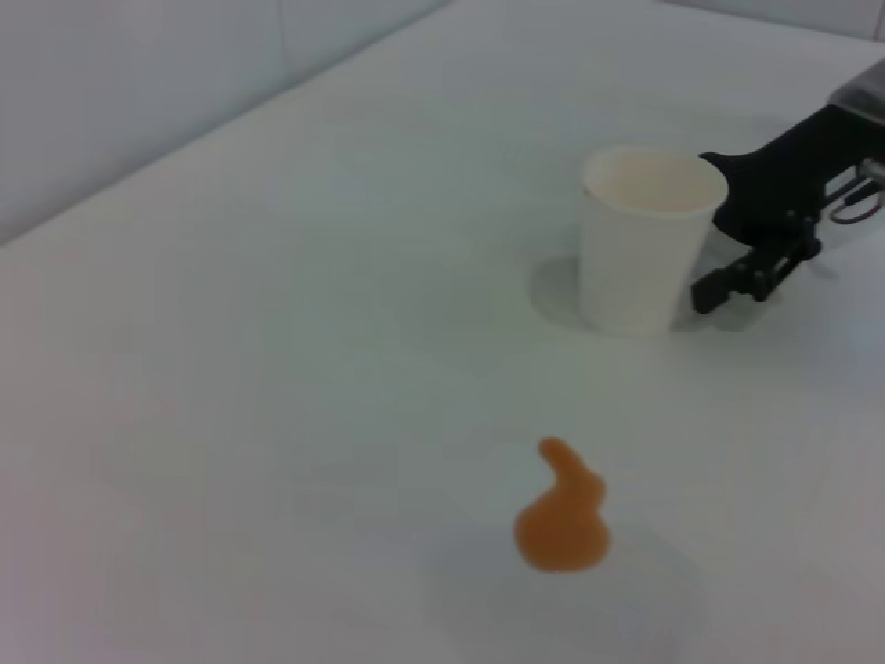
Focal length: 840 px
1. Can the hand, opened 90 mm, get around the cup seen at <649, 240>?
Yes.
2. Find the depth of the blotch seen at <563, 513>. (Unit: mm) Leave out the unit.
353
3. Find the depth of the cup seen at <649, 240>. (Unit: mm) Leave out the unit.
400
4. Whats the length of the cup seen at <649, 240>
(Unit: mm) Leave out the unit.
98
